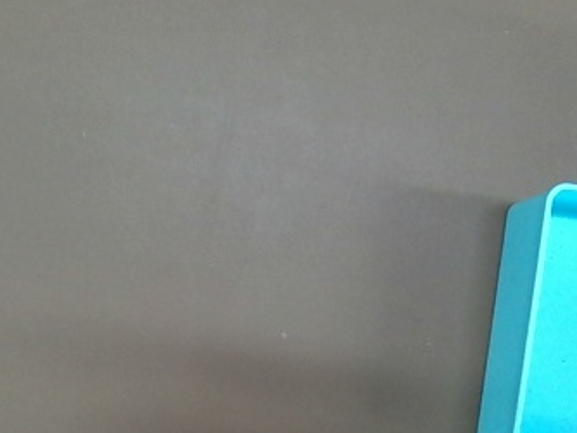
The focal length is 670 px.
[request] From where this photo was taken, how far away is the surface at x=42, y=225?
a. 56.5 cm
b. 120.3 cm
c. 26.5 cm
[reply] a
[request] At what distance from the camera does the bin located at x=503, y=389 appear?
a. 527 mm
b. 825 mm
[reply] a
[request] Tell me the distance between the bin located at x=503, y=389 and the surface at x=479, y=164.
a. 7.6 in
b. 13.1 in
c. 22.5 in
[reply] a
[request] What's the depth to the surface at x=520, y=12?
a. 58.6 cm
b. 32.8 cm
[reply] a
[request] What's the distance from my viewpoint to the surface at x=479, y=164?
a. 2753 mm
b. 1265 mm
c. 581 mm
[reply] c
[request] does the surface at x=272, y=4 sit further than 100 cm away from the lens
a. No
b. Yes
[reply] a
